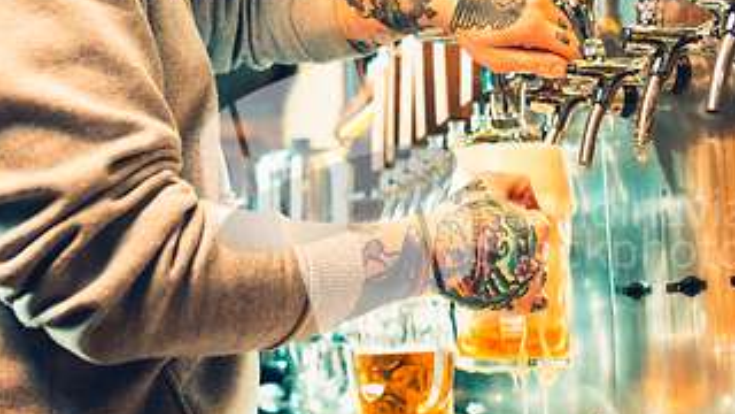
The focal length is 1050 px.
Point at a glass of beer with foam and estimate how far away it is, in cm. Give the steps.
Position in the image: (556, 316)
Opposite edges: (520, 371), (529, 143)
Apparent size = sqrt((529 - 520)^2 + (371 - 143)^2) = 228 px
Actual size: about 17.0 cm
Distance = focal length * actual size / apparent size = 1050 * 17.0 / 228 = 78.3 cm
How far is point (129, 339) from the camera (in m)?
0.543
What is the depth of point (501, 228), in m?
0.642
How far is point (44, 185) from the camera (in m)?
0.510
